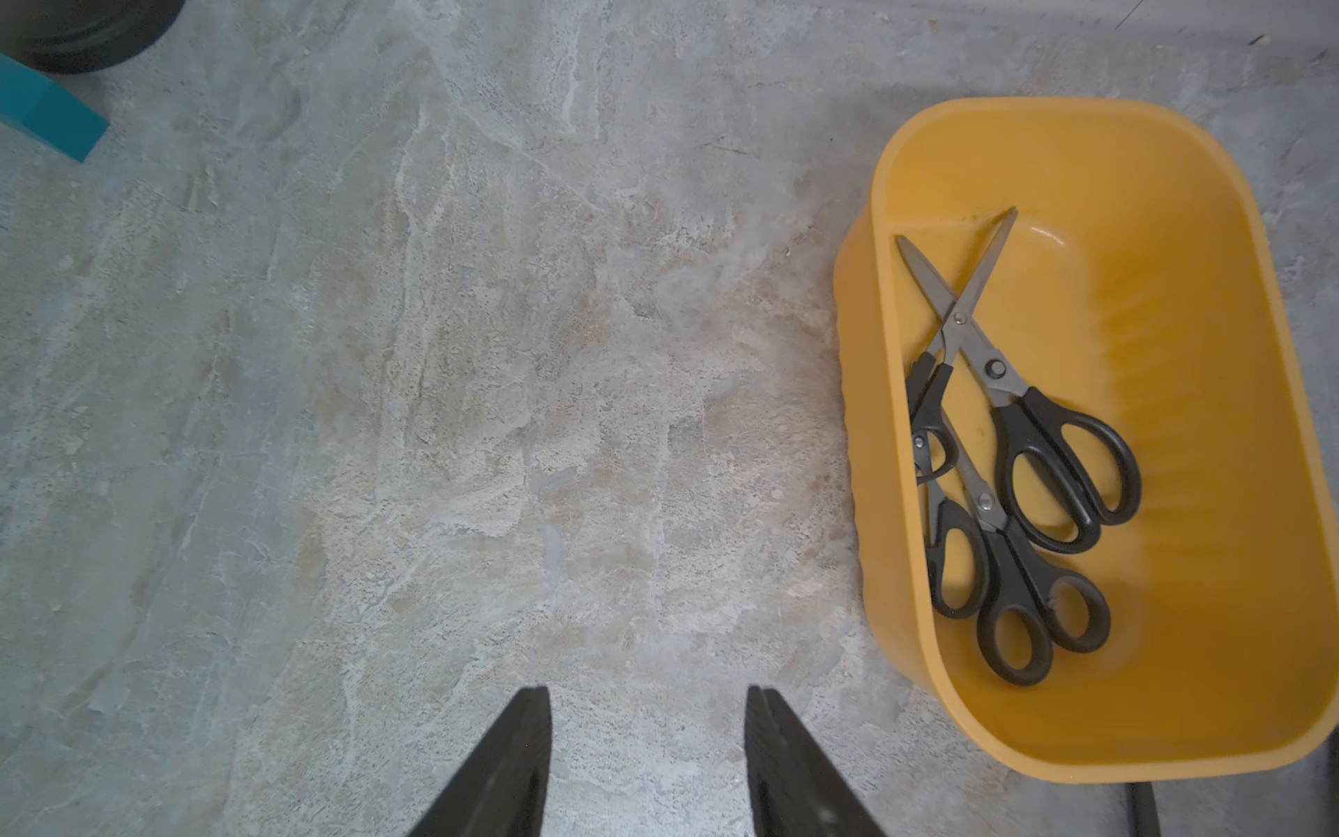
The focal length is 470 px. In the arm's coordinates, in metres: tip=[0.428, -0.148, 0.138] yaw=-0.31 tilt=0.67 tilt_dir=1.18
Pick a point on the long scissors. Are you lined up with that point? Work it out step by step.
Long scissors: at (1029, 416)
Where the gripper would land, going straight down: (636, 605)
Error right in the image ≈ 0.195 m
Error up in the image ≈ 0.085 m
Image right, in the arm's axes = (cos(yaw), sin(yaw)) = (cos(-0.31), sin(-0.31)) = (0.952, -0.305)
Image up, in the arm's axes = (-sin(yaw), cos(yaw)) = (0.305, 0.952)
Move = error right × image right + error up × image up = 0.195 × (0.952, -0.305) + 0.085 × (0.305, 0.952) = (0.212, 0.021) m
Target = tip + move = (0.428, -0.148) + (0.212, 0.021) = (0.640, -0.127) m
Length of the move = √(0.212² + 0.021²) = 0.213 m
Lined up (within 0.02 m)? 0.213 ≥ 0.02, so no
